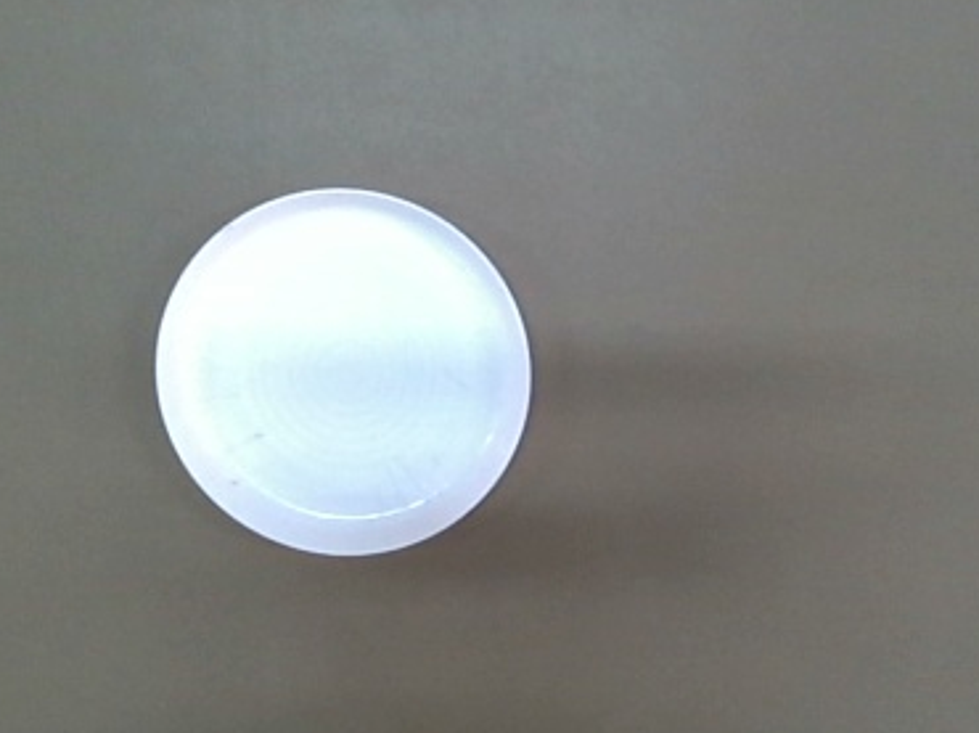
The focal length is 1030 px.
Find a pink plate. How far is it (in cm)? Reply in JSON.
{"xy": [345, 371], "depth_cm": 52.4}
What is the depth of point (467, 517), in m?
0.546
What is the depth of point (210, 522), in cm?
54.1
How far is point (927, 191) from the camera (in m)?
0.519
